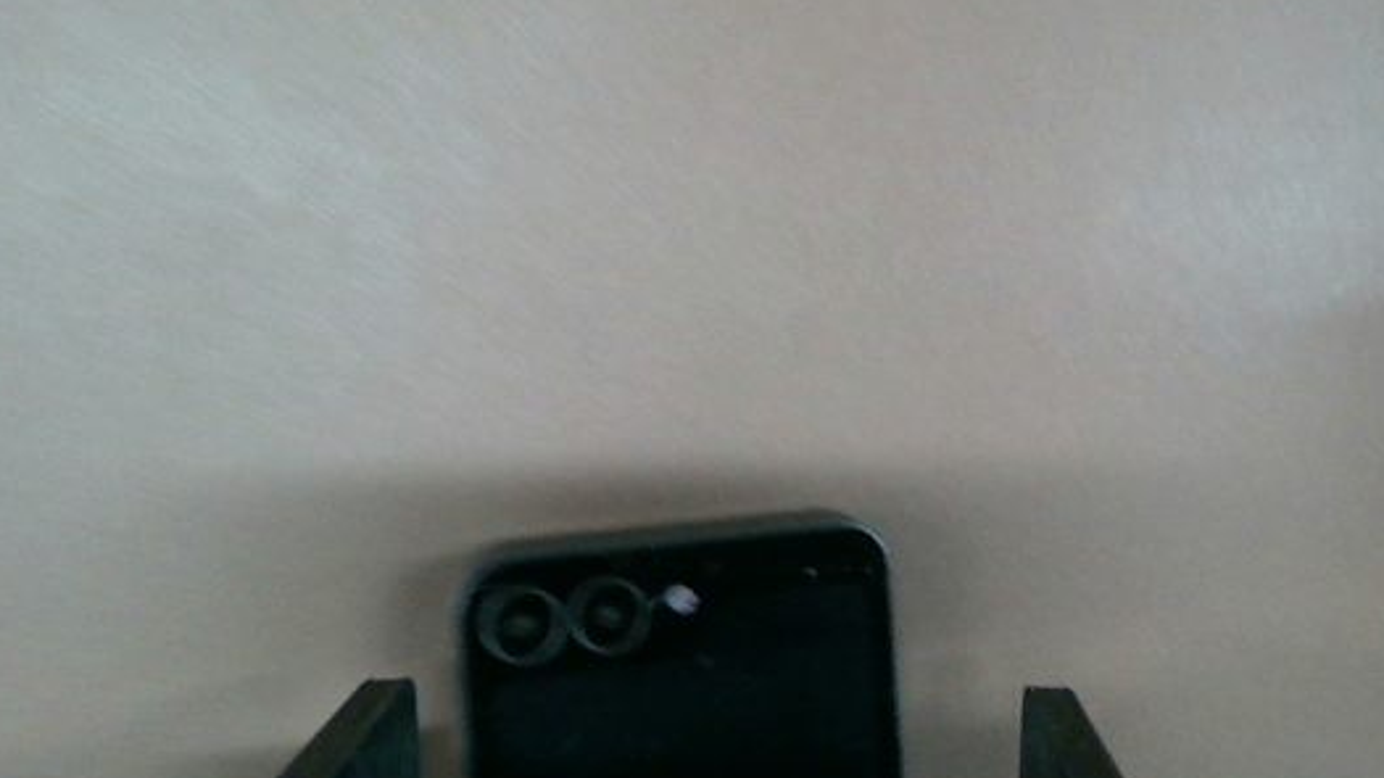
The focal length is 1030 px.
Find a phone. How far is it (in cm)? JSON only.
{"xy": [686, 745], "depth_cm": 15.0}
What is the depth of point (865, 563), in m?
0.161
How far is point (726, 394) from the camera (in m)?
0.180
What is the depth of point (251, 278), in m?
0.162
